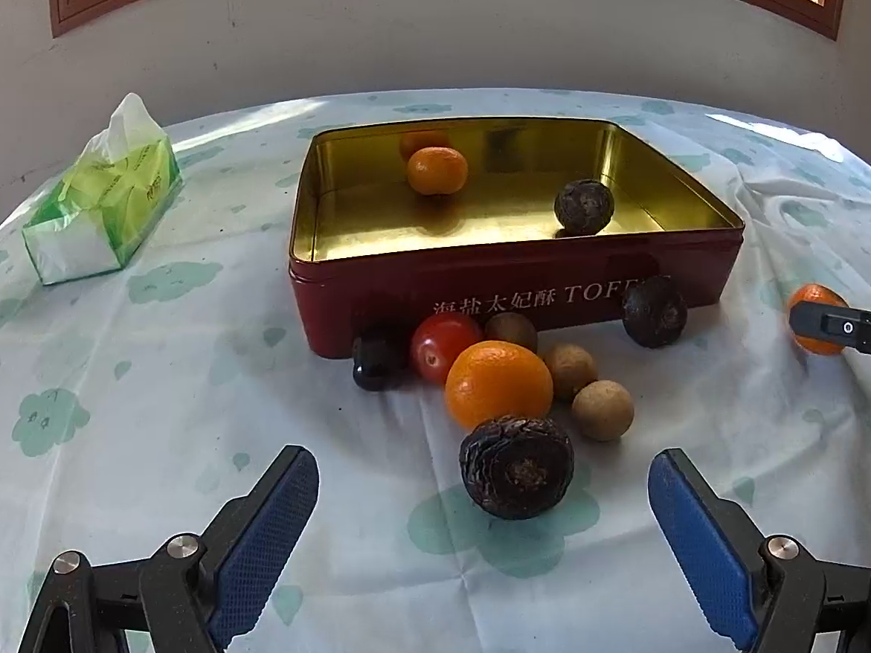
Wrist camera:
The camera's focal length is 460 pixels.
> Measure the width of the small black plum located at (515, 463) from the image.
(A) 3.1 in (B) 1.4 in
(B) 1.4 in
> I'd like the distance from the camera to the small red tomato located at (436, 342).
(A) 0.8 in (B) 1.7 in (C) 3.4 in (D) 7.0 in
(D) 7.0 in
> Of the small black plum located at (515, 463) and the green tissue pack, which has the smaller depth?
(A) the small black plum (B) the green tissue pack
(A) the small black plum
> How far apart, point to point, are the tan round fruit located at (602, 410) and the small black plum located at (515, 463)?
(A) 1.7 in (B) 3.7 in
(A) 1.7 in
